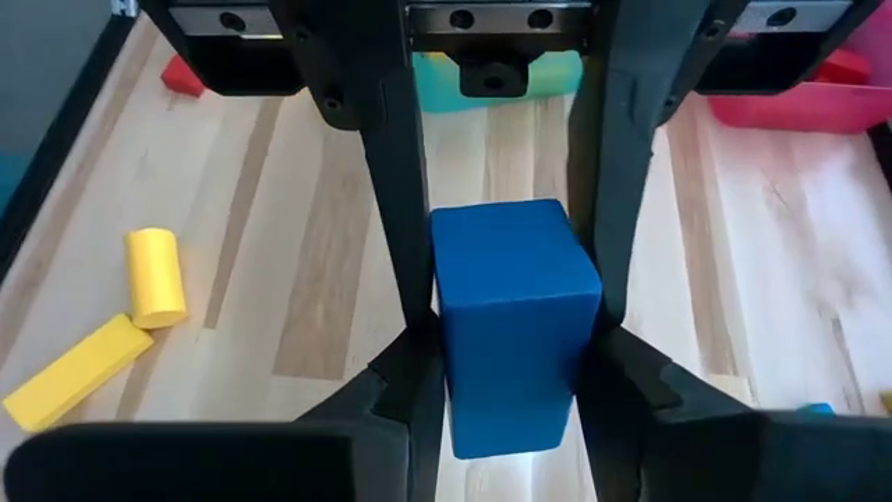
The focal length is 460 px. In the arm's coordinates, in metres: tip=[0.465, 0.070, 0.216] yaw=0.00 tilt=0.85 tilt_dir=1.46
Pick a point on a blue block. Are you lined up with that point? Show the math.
Blue block: pixel (519, 280)
Going straight down, the gripper lands at: (494, 330)
Offset right in the image ≈ -0.001 m
Offset up in the image ≈ 0.000 m
Image right, in the arm's axes = (cos(yaw), sin(yaw)) = (cos(0.00), sin(0.00)) = (1.000, 0.000)
Image up, in the arm's axes = (-sin(yaw), cos(yaw)) = (0.000, 1.000)
Move = offset right × image right + offset up × image up = -0.001 × (1.000, 0.000) + 0.000 × (0.000, 1.000) = (-0.001, 0.000) m
Target = tip + move = (0.465, 0.070) + (-0.001, 0.000) = (0.464, 0.070) m
Length of the move = √((-0.001)² + 0.000²) = 0.001 m
Lined up (within 0.02 m)? 0.001 < 0.02, so yes
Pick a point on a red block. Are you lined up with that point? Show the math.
Red block: pixel (181, 81)
Going straight down, the gripper lands at: (494, 330)
Offset right in the image ≈ -0.208 m
Offset up in the image ≈ 0.258 m
Image right, in the arm's axes = (cos(yaw), sin(yaw)) = (cos(0.00), sin(0.00)) = (1.000, 0.000)
Image up, in the arm's axes = (-sin(yaw), cos(yaw)) = (0.000, 1.000)
Move = offset right × image right + offset up × image up = -0.208 × (1.000, 0.000) + 0.258 × (0.000, 1.000) = (-0.208, 0.258) m
Target = tip + move = (0.465, 0.070) + (-0.208, 0.258) = (0.257, 0.328) m
Length of the move = √((-0.208)² + 0.258²) = 0.331 m
Lined up (within 0.02 m)? 0.331 ≥ 0.02, so no
